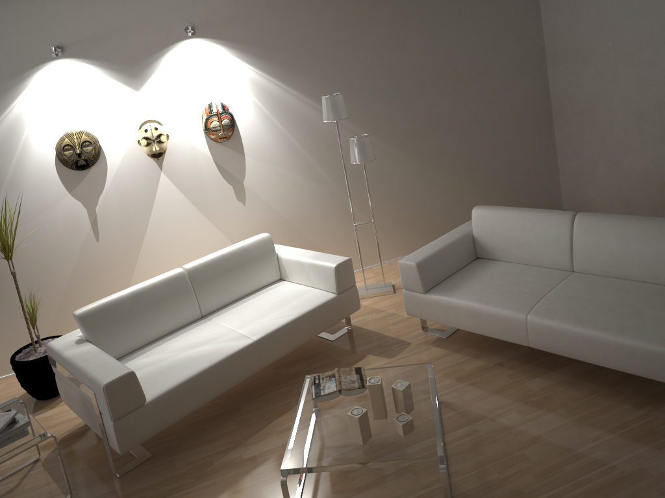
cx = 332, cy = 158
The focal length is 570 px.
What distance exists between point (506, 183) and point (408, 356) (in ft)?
8.47

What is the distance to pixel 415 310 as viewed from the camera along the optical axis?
12.1 feet

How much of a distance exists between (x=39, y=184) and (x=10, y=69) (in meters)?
0.87

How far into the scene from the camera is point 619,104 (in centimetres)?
490

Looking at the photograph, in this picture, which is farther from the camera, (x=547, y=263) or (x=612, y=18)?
(x=612, y=18)

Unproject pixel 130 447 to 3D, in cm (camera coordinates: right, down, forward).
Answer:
(-101, 146, 286)

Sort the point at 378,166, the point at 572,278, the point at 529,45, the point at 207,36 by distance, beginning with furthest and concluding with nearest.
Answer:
the point at 529,45, the point at 378,166, the point at 207,36, the point at 572,278

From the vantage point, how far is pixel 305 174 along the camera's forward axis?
16.3ft

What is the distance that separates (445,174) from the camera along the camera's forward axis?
541 cm

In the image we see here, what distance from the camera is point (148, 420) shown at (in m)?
2.92

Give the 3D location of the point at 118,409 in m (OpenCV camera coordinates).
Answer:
(-1.06, 1.24, 2.81)

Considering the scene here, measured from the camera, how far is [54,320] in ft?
14.6

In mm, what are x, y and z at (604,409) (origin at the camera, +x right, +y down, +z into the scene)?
(1351, 1248, 2820)

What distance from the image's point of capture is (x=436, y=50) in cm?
525

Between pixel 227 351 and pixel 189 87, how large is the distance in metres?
2.20

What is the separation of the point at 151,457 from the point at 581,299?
2495 millimetres

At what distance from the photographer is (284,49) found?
480 centimetres

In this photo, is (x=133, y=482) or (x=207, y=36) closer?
(x=133, y=482)

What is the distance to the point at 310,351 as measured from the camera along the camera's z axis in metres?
3.91

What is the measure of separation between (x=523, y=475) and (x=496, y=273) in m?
1.35

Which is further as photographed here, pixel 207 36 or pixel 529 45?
pixel 529 45

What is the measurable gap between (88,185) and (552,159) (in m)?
4.37

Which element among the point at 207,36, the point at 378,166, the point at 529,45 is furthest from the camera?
the point at 529,45
